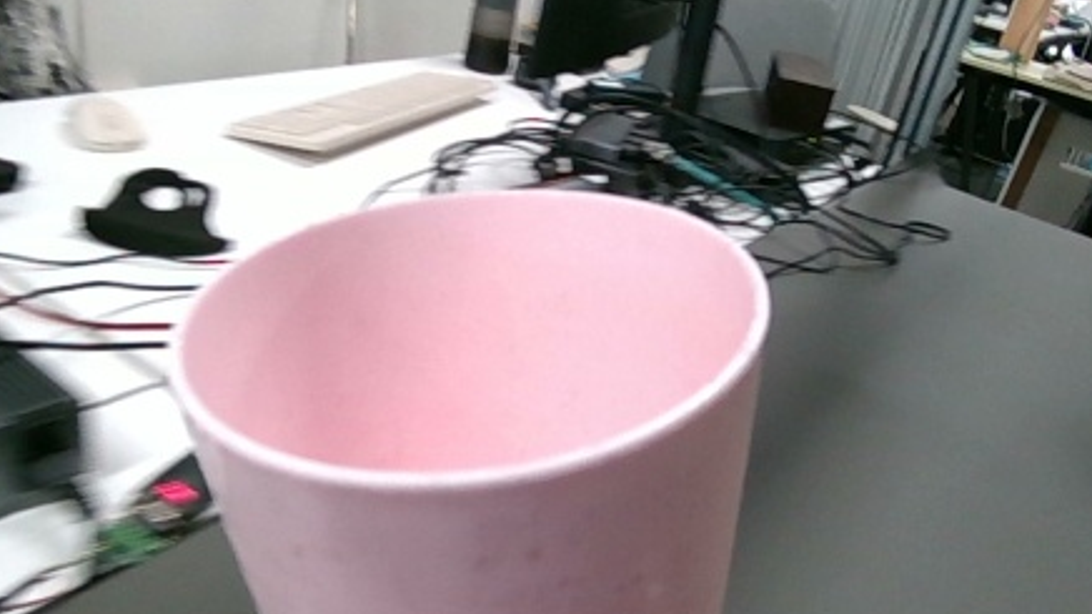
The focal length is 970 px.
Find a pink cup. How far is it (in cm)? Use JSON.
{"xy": [472, 407], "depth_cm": 15.7}
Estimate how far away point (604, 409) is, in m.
0.151
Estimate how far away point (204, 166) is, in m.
0.986
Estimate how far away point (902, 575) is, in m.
0.607
